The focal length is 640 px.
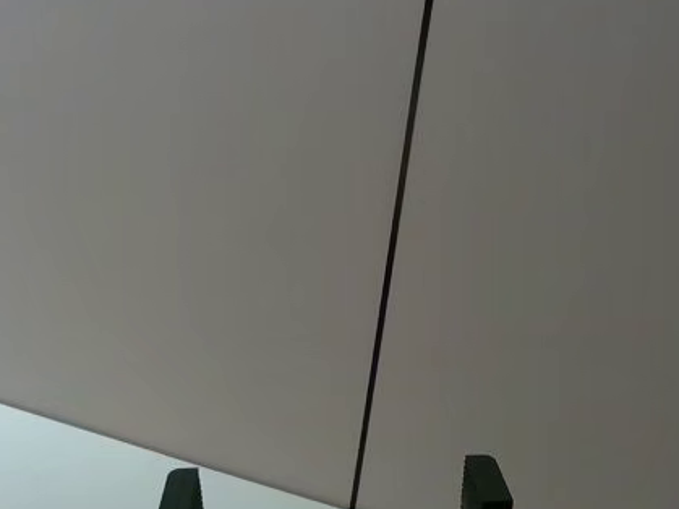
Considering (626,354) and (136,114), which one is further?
(136,114)

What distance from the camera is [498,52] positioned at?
1.119ft

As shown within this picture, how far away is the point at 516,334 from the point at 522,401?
0.148ft

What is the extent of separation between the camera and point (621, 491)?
391 millimetres

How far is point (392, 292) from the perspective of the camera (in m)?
0.40

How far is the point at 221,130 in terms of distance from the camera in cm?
40.4

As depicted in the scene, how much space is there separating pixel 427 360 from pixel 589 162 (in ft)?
0.50

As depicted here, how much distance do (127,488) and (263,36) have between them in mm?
329

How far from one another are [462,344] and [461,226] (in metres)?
0.07

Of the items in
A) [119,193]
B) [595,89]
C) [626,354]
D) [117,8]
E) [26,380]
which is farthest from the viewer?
[26,380]

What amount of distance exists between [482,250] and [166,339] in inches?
9.46

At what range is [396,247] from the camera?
1.285ft

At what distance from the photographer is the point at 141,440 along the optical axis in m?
0.50

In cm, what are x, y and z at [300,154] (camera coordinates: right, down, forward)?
(-2.4, -6.0, 39.3)

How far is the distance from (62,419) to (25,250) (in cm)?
14.8

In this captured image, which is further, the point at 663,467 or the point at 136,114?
the point at 136,114

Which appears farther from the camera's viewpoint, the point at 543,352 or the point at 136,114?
the point at 136,114

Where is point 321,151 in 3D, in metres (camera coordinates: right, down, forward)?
(-0.011, -0.061, 0.388)

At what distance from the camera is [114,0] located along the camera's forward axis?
0.40 metres

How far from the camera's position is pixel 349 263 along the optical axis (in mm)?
404

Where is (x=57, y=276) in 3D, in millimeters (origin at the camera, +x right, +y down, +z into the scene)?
(-217, 17, 483)

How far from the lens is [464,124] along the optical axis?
0.36m

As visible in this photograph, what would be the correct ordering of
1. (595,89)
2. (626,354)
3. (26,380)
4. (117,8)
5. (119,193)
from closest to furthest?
(595,89)
(626,354)
(117,8)
(119,193)
(26,380)
